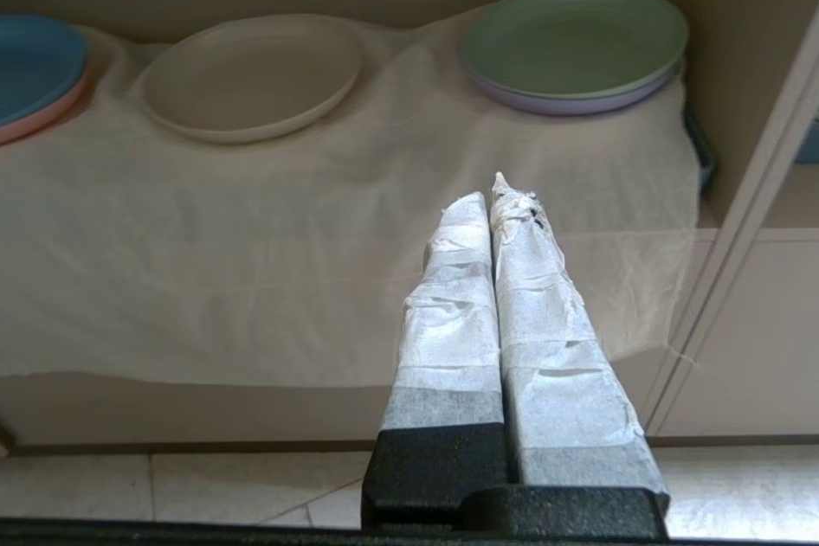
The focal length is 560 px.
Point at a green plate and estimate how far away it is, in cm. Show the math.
Location: (573, 41)
Edges: (463, 41), (686, 41)
Apparent size = 686 - 463 = 223 px
Actual size ≈ 18.9 cm
Depth = focal length × actual size / apparent size = 560 × 18.9 / 223 = 47.5 cm
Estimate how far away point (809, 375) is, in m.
0.597
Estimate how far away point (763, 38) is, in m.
0.385
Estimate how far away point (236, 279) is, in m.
0.479
